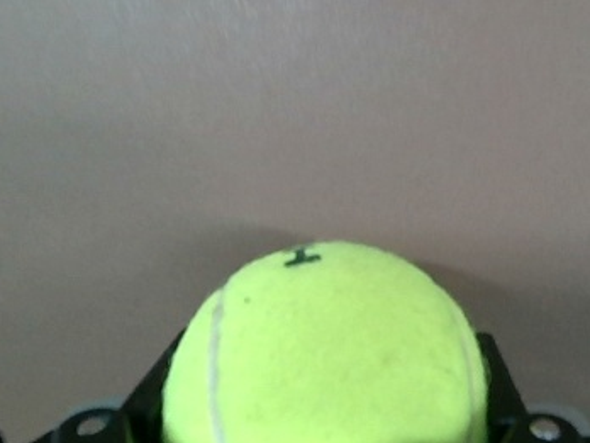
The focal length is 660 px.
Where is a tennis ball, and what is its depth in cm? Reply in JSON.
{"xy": [324, 392], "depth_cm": 10.8}
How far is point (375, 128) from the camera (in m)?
0.177
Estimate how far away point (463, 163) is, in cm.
17.6
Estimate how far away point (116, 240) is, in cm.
17.9
